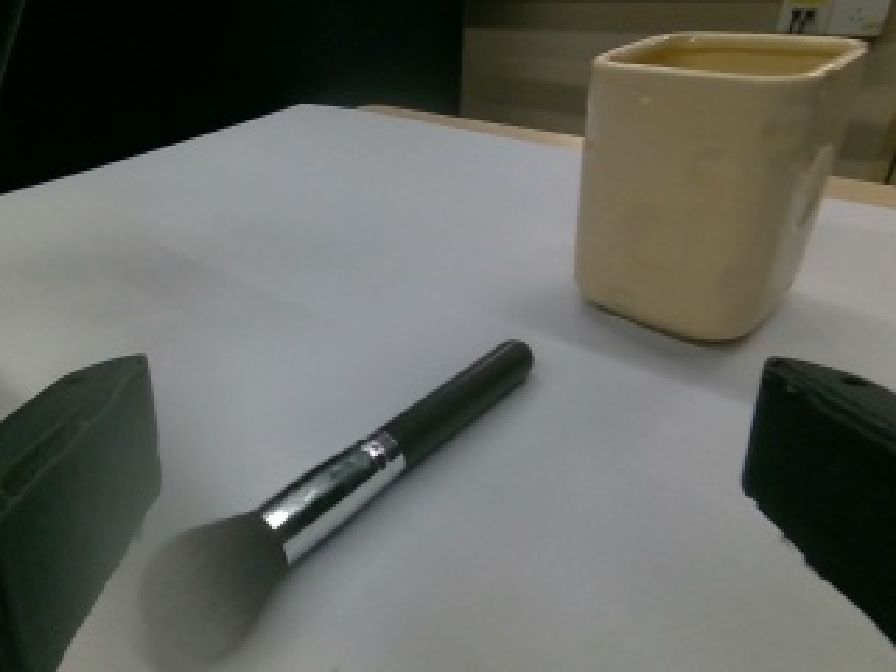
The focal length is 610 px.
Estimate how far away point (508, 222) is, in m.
0.373
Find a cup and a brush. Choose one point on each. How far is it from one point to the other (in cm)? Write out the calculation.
Cup: at (718, 105), depth ≈ 20.4 cm
Brush: at (214, 572), depth ≈ 16.4 cm
Gap across the image ≈ 21.2 cm
Depth gap = 20.4 − 16.4 = 4.0 cm
Total distance = √(gap across the image² + depth gap²) = √(21.2² + 4.0²) = 21.6 cm
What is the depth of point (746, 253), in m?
0.225
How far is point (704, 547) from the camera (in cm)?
17.7
